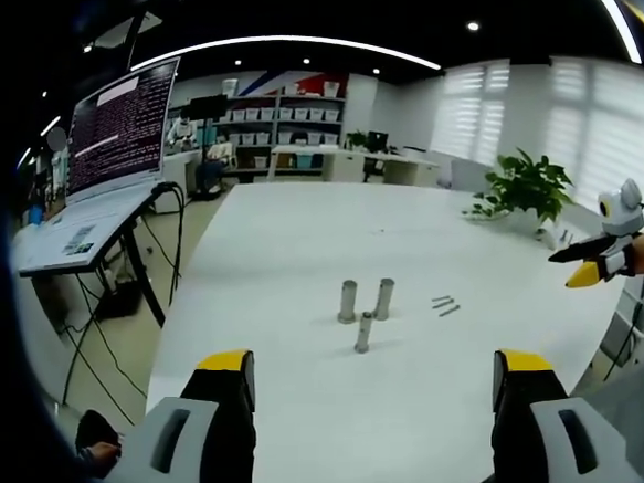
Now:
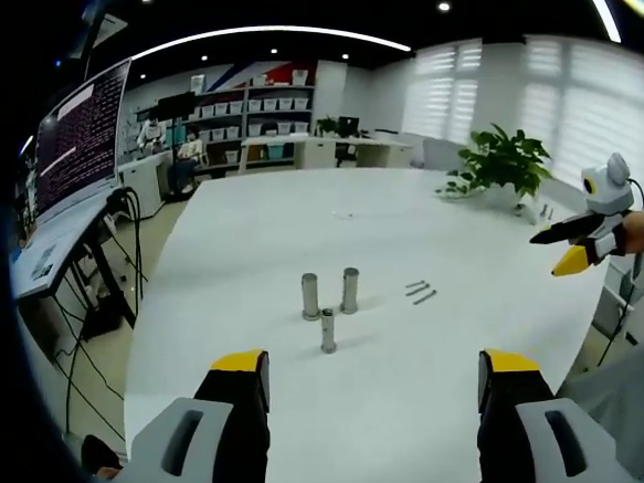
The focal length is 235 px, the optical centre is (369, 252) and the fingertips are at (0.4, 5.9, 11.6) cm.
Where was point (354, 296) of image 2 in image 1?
[387, 304]
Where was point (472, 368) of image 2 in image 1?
[487, 376]
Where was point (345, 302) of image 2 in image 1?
[378, 309]
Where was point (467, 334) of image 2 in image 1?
[485, 345]
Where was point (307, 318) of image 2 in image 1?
[342, 321]
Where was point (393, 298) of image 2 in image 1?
[421, 310]
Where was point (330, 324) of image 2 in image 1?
[367, 326]
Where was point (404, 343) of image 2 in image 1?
[429, 349]
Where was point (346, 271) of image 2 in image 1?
[383, 281]
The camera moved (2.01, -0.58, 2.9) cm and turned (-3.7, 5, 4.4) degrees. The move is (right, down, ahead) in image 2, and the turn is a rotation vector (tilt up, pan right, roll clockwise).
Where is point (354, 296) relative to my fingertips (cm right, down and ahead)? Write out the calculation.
In image 1: (387, 304)
Lens distortion: too large to triangulate
Depth ≈ 30.7 cm
Right of the camera ≈ -2.0 cm
Down from the camera ≈ 5.9 cm
From the fingertips = (right, down, depth) - fingertips = (-2.0, 5.9, 30.7) - (0.4, 5.9, 11.6) = (-2.4, 0.0, 19.1) cm
Is that point where the fingertips would close? no
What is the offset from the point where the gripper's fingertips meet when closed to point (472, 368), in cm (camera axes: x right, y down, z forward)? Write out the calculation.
In image 1: (487, 376)
Lens distortion: too large to triangulate
Depth ≈ 24.9 cm
Right of the camera ≈ 12.9 cm
Down from the camera ≈ 14.6 cm
From the fingertips = (right, down, depth) - fingertips = (12.9, 14.6, 24.9) - (0.4, 5.9, 11.6) = (12.5, 8.7, 13.3) cm
Is that point where the fingertips would close? no
